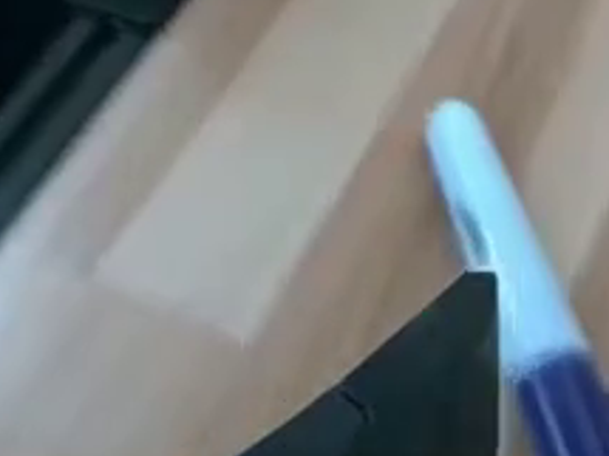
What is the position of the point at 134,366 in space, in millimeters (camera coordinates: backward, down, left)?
(-152, 21, 25)

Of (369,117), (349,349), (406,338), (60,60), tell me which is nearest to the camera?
(406,338)

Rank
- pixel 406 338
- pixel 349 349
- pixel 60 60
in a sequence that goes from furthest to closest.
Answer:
pixel 60 60 > pixel 349 349 > pixel 406 338

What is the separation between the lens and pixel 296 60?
173 millimetres

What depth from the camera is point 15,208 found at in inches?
6.89

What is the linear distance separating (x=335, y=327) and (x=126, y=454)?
3.5 cm

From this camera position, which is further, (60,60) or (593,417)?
(60,60)

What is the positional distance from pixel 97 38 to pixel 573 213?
0.10 meters

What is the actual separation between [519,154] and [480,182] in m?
0.01

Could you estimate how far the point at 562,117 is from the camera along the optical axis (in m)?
0.15

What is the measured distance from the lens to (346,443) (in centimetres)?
6.8

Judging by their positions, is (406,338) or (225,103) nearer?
(406,338)

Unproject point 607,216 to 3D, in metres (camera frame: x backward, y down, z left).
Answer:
(-0.138, -0.001, -0.047)

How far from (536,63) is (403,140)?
2.7 cm

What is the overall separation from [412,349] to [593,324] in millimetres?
56

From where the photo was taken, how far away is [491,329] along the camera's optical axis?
3.53 inches

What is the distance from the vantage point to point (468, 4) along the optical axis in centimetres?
16.8

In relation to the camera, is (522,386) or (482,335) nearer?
(482,335)

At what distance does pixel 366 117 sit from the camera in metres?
0.16

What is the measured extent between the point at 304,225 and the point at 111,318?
0.03 meters

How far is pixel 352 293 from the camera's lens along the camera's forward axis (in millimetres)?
146

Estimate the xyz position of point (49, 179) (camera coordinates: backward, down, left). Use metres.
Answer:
(-0.177, -0.009, 0.044)

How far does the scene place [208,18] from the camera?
186 millimetres
